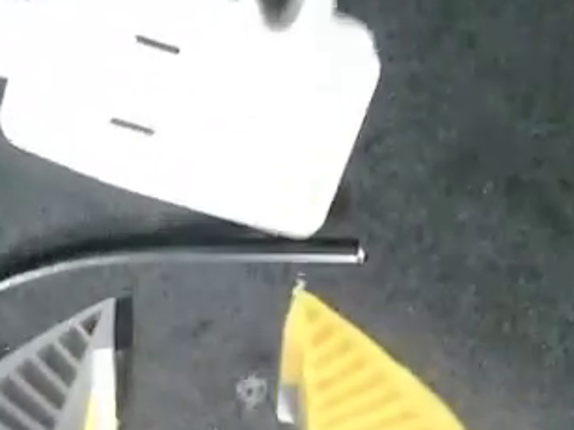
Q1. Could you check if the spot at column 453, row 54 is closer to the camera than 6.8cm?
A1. no

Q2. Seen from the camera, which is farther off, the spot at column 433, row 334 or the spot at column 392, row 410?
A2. the spot at column 433, row 334

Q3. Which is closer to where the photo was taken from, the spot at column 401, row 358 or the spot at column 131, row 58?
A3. the spot at column 131, row 58

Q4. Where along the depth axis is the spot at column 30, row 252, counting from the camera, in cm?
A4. 14.4cm

